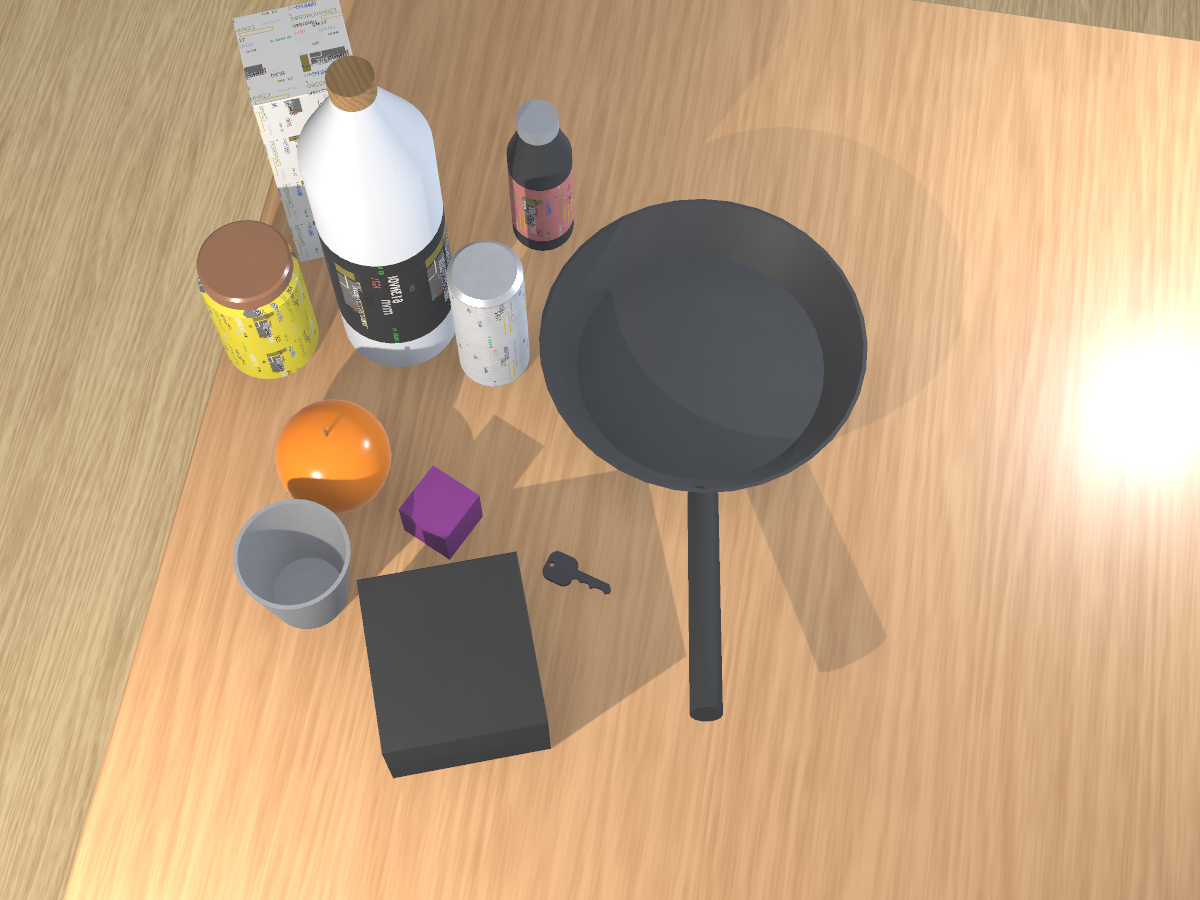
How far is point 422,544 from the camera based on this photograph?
1300 mm

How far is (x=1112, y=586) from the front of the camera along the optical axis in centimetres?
128.8

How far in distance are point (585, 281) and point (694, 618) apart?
28.9 centimetres

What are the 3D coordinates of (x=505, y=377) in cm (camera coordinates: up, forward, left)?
(5.4, 133.4, 7.0)

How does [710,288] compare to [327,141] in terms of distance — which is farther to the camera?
[710,288]

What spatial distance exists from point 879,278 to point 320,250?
431 mm

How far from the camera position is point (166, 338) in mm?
2049

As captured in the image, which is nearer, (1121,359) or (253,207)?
(1121,359)

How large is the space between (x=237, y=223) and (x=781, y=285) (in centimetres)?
41.1

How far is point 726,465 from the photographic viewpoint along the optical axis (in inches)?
51.97

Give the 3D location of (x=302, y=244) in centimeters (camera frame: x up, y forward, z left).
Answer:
(15.6, 136.8, 22.6)

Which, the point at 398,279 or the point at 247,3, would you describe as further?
the point at 247,3

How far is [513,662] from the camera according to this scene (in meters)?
1.191

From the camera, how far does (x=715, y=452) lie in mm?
1324

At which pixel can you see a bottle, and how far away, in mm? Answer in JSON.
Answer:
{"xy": [379, 216], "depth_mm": 1156}

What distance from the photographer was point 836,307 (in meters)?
1.344

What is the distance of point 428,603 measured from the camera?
3.962 ft

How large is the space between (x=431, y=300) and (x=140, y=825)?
414 millimetres
